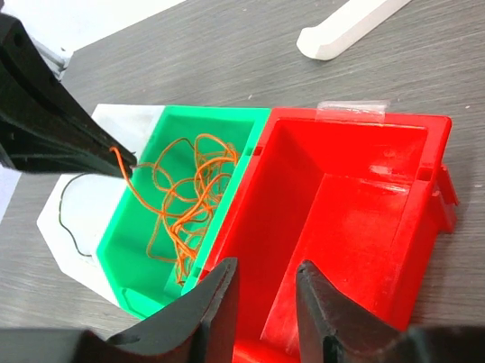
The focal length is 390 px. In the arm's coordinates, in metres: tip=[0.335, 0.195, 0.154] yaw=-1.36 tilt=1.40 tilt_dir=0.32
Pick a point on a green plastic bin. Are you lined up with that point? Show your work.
Green plastic bin: pixel (141, 276)
Where the gripper would land if it went straight down: (379, 334)
Gap right in the image ≈ -0.196 m
Gap up in the image ≈ 0.065 m
Image right, in the arm's axes = (cos(yaw), sin(yaw)) = (cos(-1.36), sin(-1.36)) = (0.209, -0.978)
Image up, in the arm's axes = (-sin(yaw), cos(yaw)) = (0.978, 0.209)
Move = gap right × image right + gap up × image up = -0.196 × (0.209, -0.978) + 0.065 × (0.978, 0.209) = (0.023, 0.205) m
New position = tip + move = (0.335, 0.195) + (0.023, 0.205) = (0.358, 0.400) m
Length of the move = √(0.023² + 0.205²) = 0.206 m
Lined up (within 0.02 m)? 0.206 ≥ 0.02, so no
